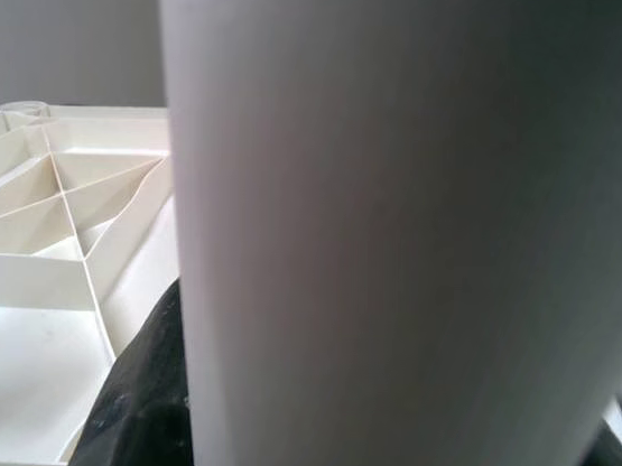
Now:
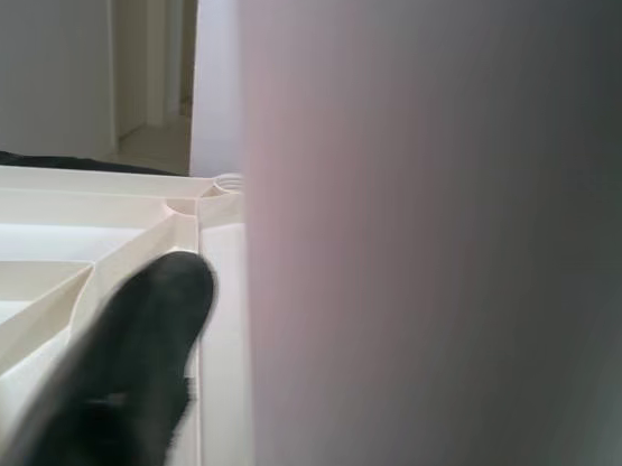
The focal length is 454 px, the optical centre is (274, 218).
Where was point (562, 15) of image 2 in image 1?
out of view
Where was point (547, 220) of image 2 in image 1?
out of view
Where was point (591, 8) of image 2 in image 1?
out of view
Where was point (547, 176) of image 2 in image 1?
out of view
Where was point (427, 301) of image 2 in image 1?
out of view
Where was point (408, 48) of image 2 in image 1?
out of view
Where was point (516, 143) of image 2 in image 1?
out of view
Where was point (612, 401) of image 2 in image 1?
out of view
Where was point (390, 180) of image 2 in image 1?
out of view
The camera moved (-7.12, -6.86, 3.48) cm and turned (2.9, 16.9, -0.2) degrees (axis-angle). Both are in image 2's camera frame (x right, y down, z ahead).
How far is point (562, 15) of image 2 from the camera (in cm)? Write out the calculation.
In image 1: out of view, so can't triangulate
Estimated depth ≈ 3.4 cm
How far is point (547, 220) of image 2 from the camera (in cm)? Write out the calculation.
In image 1: out of view, so can't triangulate
Estimated depth ≈ 3.9 cm
